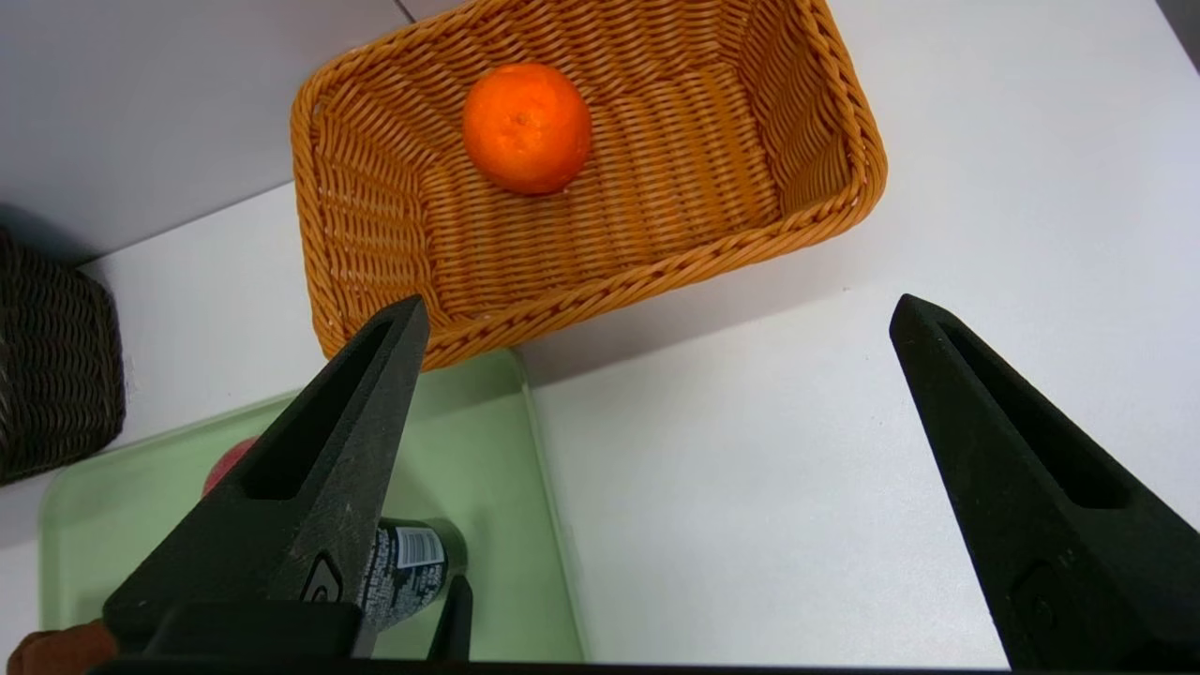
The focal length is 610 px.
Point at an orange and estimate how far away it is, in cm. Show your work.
Pixel: (528, 128)
Endpoints: (527, 62), (527, 196)
Apparent span = 196 − 62 = 134 px
True span ≈ 7.0 cm
Distance = focal length × true span / apparent span = 610 × 7.0 / 134 = 31.9 cm
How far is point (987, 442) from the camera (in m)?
0.09
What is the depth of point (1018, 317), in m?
0.33
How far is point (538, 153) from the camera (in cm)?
32.6
